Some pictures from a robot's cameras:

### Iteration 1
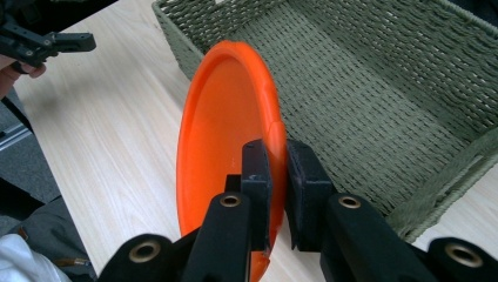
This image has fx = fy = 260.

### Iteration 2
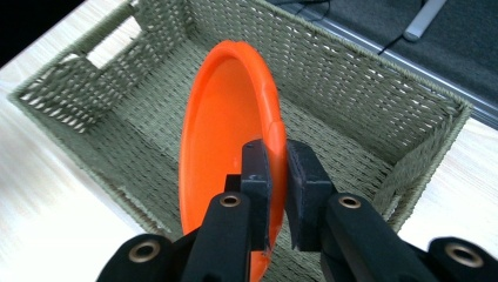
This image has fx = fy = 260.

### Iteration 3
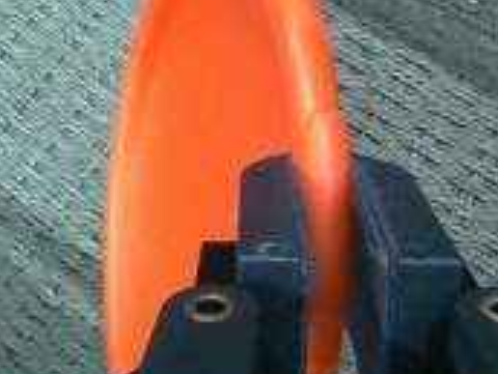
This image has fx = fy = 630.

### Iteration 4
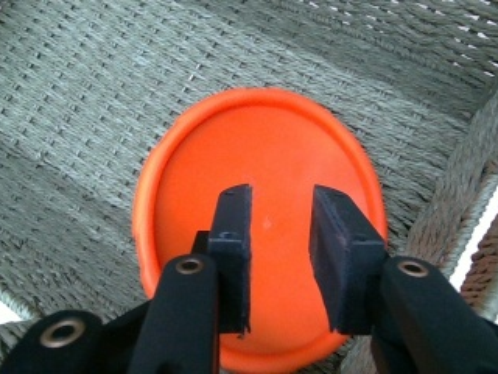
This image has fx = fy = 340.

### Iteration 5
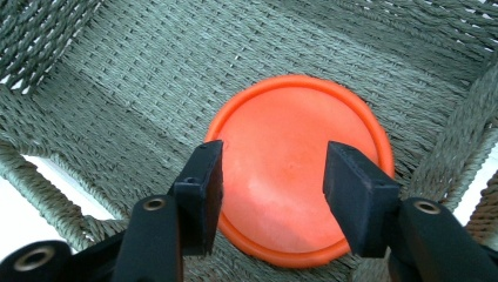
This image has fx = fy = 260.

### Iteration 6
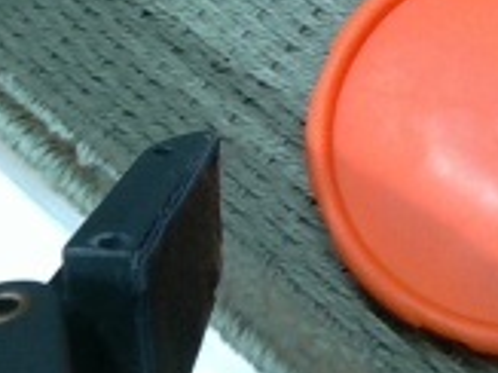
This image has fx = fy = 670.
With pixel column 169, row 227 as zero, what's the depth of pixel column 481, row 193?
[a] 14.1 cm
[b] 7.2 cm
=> a
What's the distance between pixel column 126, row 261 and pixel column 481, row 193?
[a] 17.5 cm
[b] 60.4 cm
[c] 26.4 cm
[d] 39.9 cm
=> a
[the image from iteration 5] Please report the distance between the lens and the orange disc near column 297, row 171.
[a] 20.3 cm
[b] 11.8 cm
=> a
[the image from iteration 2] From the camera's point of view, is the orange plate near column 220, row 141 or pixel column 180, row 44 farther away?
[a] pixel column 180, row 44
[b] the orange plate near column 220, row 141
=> a
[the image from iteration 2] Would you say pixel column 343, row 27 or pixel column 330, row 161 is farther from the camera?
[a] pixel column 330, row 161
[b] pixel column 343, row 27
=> b
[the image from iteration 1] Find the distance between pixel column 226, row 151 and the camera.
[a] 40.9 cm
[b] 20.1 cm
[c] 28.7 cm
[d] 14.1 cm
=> b
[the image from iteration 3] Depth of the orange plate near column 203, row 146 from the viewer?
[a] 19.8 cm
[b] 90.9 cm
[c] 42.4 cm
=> a
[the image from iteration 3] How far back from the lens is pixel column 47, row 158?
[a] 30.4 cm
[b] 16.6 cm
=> a
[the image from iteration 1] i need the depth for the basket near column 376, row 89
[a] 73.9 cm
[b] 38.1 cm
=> b
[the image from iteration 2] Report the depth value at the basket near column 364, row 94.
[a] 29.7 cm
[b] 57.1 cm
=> a
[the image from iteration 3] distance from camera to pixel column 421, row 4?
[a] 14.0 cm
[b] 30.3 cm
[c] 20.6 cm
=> b
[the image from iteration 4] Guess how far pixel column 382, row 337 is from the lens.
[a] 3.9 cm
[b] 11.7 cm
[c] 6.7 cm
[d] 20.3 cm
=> c
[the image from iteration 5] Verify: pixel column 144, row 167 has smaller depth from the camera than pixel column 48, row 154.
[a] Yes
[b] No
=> b
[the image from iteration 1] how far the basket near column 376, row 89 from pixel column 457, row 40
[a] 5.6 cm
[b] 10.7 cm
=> b
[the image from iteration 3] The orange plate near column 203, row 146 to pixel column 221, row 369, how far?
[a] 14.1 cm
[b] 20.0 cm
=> a
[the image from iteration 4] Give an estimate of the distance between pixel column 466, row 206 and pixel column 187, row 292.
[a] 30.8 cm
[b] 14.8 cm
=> b
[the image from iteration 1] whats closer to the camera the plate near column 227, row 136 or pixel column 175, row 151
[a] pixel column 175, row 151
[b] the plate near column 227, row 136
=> b
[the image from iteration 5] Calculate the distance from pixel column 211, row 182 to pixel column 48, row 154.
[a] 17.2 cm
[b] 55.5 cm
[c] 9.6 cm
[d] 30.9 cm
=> a
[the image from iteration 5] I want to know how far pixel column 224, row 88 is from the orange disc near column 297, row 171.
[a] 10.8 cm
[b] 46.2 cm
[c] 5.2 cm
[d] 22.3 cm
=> a
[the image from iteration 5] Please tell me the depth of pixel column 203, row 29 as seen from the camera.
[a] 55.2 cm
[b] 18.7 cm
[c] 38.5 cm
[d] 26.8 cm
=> d
